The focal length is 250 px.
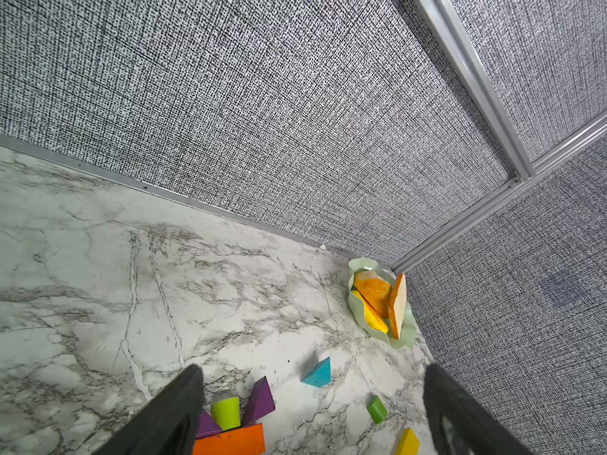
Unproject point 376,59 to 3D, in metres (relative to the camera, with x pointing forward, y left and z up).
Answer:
(0.417, -0.119, 0.256)

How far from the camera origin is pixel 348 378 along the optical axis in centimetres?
46.7

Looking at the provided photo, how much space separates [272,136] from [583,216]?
0.734 m

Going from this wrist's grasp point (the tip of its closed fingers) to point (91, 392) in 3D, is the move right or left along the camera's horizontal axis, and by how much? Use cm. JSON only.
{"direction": "left", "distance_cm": 21.3}

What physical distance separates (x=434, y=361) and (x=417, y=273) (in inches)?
10.13

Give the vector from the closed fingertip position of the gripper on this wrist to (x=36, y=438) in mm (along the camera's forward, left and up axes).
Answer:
(124, 230, -117)

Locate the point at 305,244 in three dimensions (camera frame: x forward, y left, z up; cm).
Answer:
(63.0, -0.5, -4.1)

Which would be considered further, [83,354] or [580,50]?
[580,50]

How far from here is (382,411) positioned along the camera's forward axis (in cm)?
45.4

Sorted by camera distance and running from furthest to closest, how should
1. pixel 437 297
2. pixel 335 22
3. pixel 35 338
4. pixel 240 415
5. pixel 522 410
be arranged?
pixel 437 297
pixel 522 410
pixel 335 22
pixel 240 415
pixel 35 338

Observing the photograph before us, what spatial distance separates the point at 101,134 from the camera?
0.397 m

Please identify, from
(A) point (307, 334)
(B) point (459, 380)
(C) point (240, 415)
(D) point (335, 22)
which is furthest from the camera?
(B) point (459, 380)

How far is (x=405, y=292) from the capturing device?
0.626 meters

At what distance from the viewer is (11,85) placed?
332 mm

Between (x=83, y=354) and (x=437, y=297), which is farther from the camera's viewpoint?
(x=437, y=297)

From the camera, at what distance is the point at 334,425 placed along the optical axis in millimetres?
396

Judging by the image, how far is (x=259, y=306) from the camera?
0.439 m

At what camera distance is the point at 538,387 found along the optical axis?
56.3cm

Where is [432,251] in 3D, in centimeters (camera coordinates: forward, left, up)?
(82.7, -42.2, -7.4)

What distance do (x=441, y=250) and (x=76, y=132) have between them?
912 millimetres

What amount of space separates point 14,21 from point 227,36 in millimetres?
231

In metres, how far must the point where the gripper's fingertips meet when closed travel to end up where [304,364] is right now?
0.373

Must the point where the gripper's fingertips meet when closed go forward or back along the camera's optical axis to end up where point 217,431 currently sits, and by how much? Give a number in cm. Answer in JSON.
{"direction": "forward", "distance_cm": 18.2}

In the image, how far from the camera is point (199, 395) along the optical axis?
0.091 metres

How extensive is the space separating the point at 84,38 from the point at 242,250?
0.346 meters

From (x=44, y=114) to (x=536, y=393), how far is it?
3.408ft

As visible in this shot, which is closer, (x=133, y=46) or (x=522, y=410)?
(x=133, y=46)
